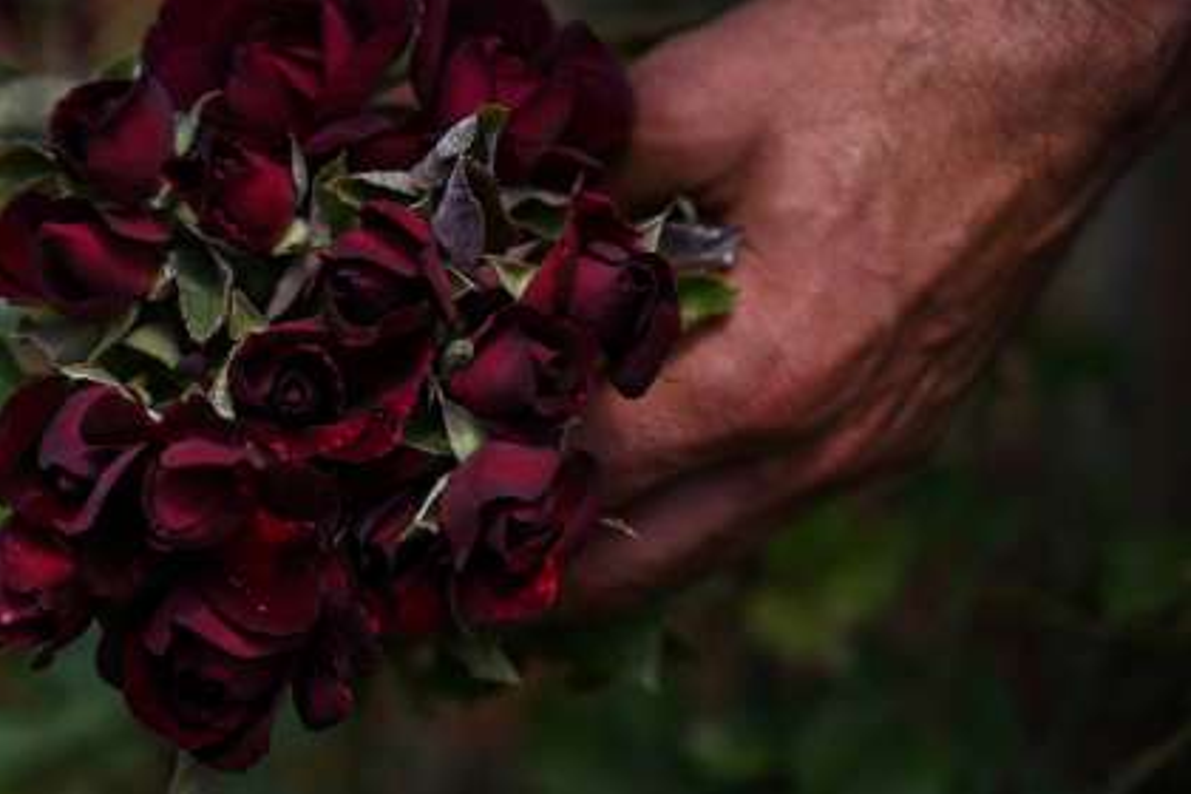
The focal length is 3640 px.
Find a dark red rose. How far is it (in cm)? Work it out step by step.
Location: (287, 43)
Opposite edges: (148, 72), (412, 12)
Size in pixels = √((412 − 148)² + (72 − 12)²) = 271 px
Actual size ≈ 7.2 cm
Distance = focal length × actual size ÷ size in pixels = 3640 × 7.2 ÷ 271 = 96.7 cm
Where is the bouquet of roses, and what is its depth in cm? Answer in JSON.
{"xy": [293, 327], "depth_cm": 90.7}
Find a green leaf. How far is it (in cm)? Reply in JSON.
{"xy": [4, 114], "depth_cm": 98.8}
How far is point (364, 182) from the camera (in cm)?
94.2
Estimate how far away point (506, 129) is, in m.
0.948
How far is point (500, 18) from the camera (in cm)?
97.1
